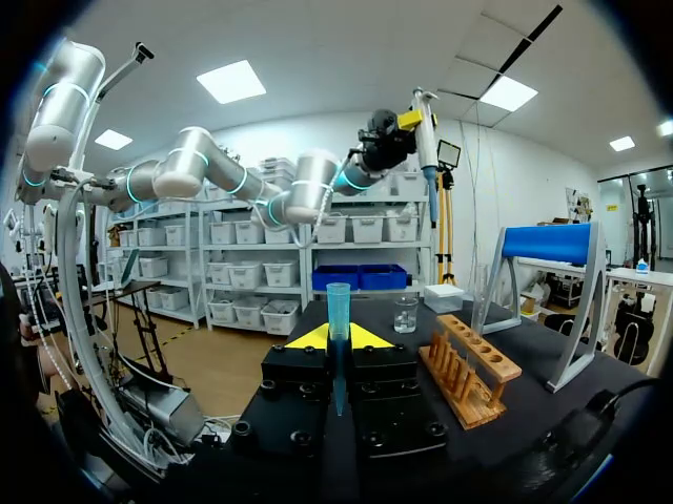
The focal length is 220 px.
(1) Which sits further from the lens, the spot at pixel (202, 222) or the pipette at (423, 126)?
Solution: The spot at pixel (202, 222).
